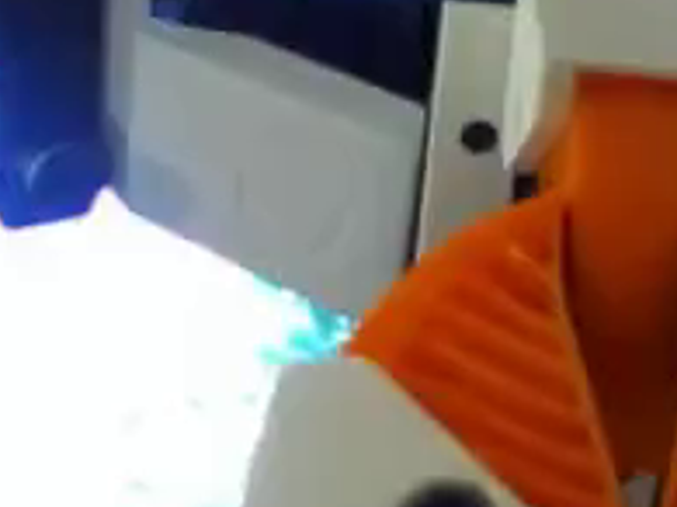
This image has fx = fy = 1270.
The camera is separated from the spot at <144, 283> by 324.5 cm.
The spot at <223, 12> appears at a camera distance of 35.4 cm.
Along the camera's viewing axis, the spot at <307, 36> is 34.8 cm out.
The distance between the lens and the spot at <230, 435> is 308.1 cm.
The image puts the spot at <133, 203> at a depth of 35.2 cm.
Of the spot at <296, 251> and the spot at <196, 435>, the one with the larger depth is the spot at <196, 435>.
